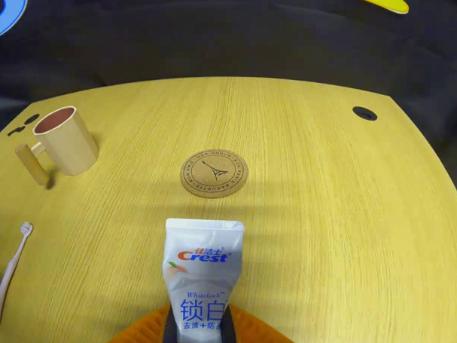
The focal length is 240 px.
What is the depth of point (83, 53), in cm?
44.5
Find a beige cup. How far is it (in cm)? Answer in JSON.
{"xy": [66, 141], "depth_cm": 31.0}
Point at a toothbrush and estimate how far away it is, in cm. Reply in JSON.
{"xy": [26, 225], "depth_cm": 30.1}
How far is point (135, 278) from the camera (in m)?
0.246
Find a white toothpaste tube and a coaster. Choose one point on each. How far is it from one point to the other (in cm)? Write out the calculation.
White toothpaste tube: pixel (204, 240), depth ≈ 14.3 cm
Coaster: pixel (214, 171), depth ≈ 33.0 cm
Difference in the image plane ≈ 7.7 cm
Depth difference = 33.0 - 14.3 = 18.7 cm
Distance = sqrt(difference in the image plane^2 + depth difference^2) = sqrt(7.7^2 + 18.7^2) = 20.2 cm
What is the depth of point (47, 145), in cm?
30.2
